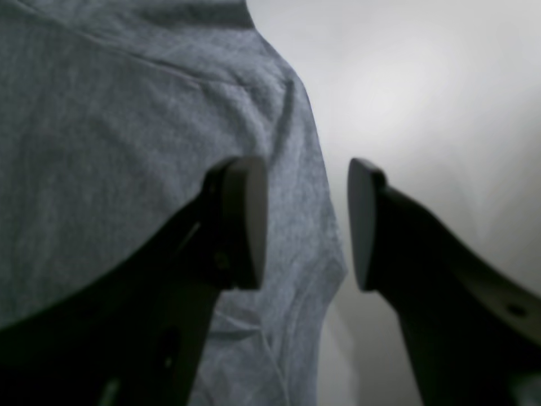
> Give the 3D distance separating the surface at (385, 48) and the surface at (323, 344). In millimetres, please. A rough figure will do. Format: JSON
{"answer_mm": 312}
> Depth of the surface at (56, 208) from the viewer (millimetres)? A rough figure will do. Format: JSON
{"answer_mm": 209}
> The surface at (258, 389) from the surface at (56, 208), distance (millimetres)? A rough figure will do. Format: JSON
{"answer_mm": 182}
